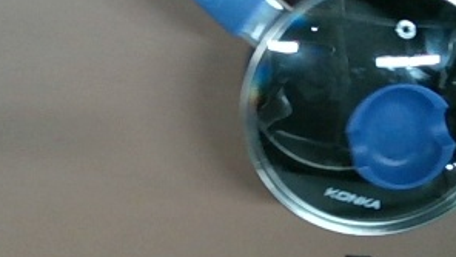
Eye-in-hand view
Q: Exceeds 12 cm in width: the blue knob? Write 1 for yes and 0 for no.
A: 0
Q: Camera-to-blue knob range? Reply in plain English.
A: Around 34.0 cm.
